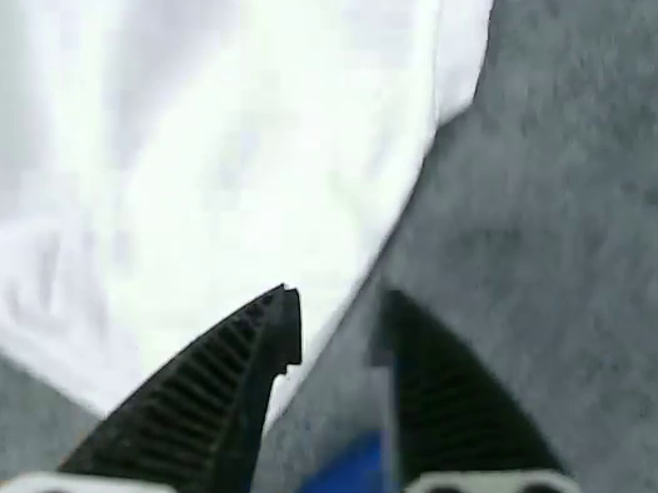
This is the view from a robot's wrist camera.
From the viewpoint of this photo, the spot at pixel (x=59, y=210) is 21 centimetres away.
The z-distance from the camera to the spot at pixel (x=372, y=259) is 24 centimetres.
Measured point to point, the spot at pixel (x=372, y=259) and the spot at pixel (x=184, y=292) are 8 centimetres apart.
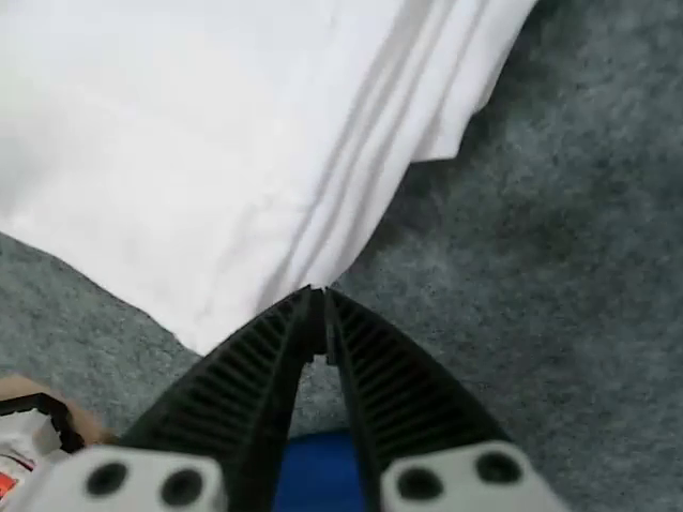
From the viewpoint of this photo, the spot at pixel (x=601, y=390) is 18 centimetres away.
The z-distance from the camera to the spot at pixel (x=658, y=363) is 17 centimetres.
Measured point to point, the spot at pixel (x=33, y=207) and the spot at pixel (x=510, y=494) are 18 centimetres apart.
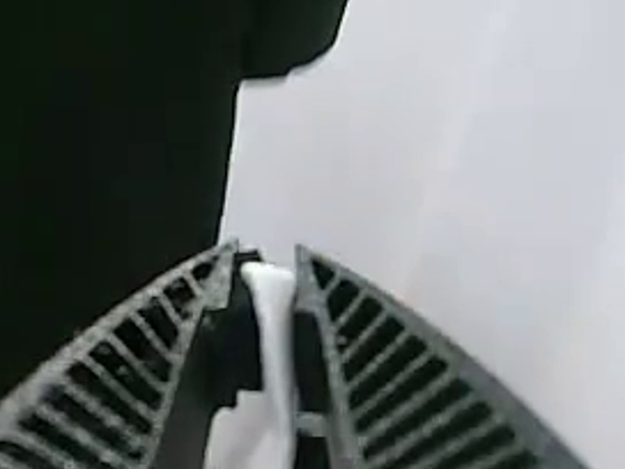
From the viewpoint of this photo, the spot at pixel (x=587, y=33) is 135 centimetres away.
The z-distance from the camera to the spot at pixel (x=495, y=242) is 148 centimetres.
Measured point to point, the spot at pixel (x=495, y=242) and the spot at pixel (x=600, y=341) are 26 centimetres apart.
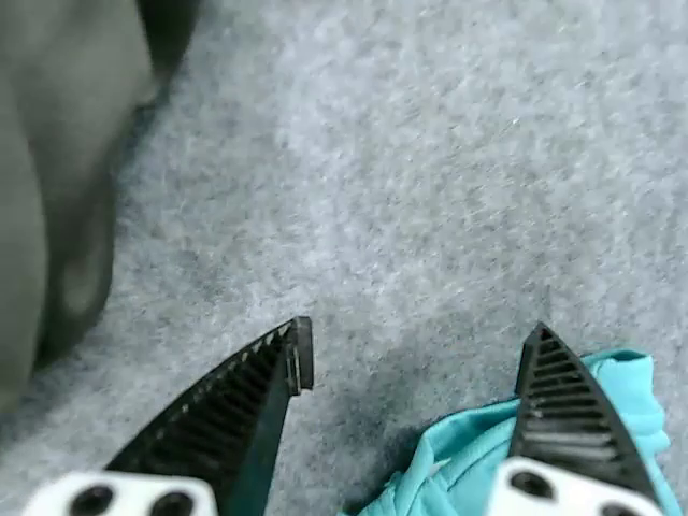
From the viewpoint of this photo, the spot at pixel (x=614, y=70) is 16 centimetres away.
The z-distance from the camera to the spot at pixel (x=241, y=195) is 14 centimetres.
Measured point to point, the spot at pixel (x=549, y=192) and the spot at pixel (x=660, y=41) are 6 centimetres apart.
